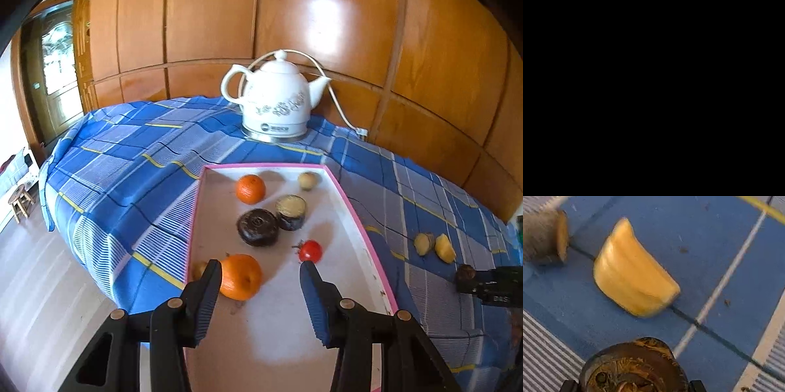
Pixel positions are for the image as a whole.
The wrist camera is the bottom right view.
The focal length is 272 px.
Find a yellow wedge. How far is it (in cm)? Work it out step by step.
Location: (634, 271)
Endpoints: (604, 242), (659, 312)
Size in pixels = sqrt((659 - 604)**2 + (312 - 242)**2) = 89 px
Real size ~ 4.5 cm
Depth = focal length * real size / size in pixels = 272 * 4.5 / 89 = 13.8 cm
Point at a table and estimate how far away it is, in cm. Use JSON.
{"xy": [770, 253], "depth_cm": 15.9}
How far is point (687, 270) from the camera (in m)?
0.157
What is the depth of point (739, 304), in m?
0.148
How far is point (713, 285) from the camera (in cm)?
15.3
